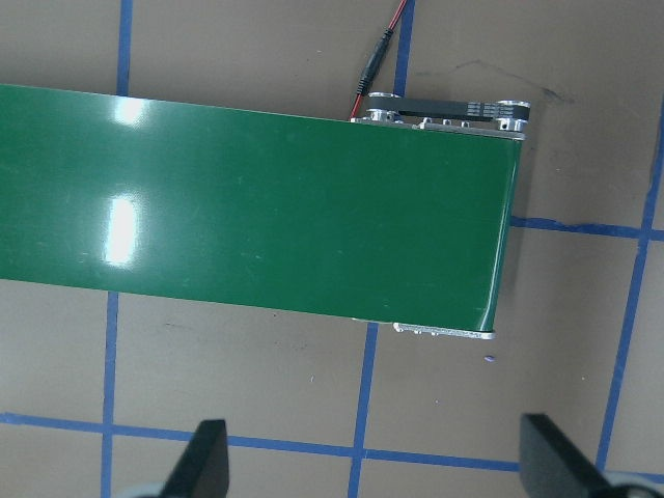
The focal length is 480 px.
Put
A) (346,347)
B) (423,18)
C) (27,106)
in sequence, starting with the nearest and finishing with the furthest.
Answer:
(27,106) → (423,18) → (346,347)

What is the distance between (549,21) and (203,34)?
29.8 centimetres

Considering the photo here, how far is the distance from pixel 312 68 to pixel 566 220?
266 mm

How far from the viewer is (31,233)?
0.373m

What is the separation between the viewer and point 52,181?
36.7 centimetres

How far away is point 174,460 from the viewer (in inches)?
18.61

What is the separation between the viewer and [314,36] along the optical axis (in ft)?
1.359

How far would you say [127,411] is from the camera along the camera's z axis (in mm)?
466

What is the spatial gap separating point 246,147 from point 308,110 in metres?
0.088

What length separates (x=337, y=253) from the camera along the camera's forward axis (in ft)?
1.221

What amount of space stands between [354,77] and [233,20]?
0.114m

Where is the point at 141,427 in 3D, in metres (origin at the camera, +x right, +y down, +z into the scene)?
(-0.190, 0.175, 0.468)

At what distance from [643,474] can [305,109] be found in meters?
0.484

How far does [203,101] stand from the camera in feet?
1.384

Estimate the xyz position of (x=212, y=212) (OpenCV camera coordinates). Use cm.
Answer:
(-9.5, -2.8, 36.9)

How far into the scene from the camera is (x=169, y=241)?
0.373 m

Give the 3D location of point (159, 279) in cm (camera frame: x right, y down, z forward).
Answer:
(-13.9, 2.4, 37.7)

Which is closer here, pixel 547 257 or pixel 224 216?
pixel 224 216

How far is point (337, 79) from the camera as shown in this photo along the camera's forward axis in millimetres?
419

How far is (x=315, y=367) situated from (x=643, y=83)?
0.391 m

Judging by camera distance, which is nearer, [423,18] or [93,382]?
[423,18]

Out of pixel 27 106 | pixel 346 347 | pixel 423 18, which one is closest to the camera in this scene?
pixel 27 106
